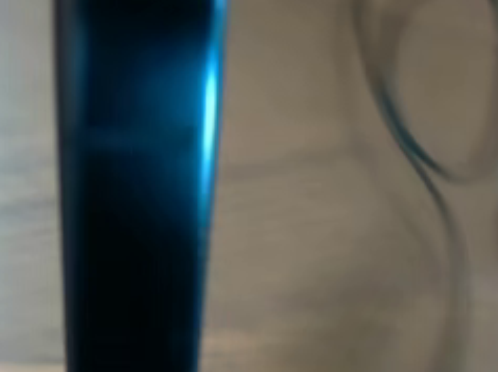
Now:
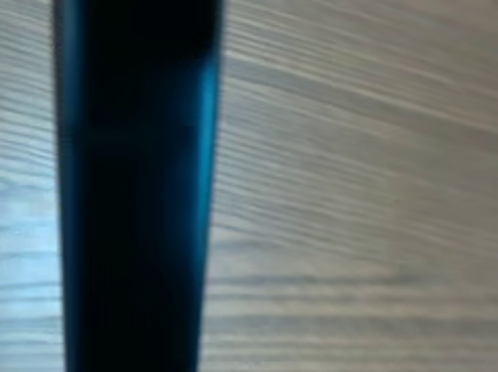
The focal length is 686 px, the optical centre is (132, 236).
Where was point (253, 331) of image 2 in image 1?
[13, 218]
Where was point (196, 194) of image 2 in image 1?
on the gripper
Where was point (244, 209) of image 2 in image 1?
out of view
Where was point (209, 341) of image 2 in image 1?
out of view
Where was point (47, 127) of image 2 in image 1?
out of view
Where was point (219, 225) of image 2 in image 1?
out of view
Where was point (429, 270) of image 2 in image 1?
hidden
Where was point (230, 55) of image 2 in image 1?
out of view
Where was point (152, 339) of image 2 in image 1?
on the gripper
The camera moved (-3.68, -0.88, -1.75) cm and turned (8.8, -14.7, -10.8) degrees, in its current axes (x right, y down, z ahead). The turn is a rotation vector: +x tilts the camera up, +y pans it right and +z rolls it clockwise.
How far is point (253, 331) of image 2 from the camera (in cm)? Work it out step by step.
In image 1: (13, 218)
Lens distortion: small
Without the rotation = (13, 218) rotated by (-8.8, 14.7, 10.8) degrees = (185, 318)
Shift in x = 185 - 253 = -68 px
Pixels from centre = 185 - 132 = 53 px
Depth = (focal length * move right - pixels from centre * move ahead) / shift = (686 * (-3.68) - 53 * (-1.75)) / (-68) = (-2524.48 - (-92.75)) / (-68) = -2431.73 / (-68) = 35.8 cm
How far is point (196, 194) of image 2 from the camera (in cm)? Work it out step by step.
In image 1: it moves with the camera, so can't triangulate
Estimated depth ~ 4.9 cm
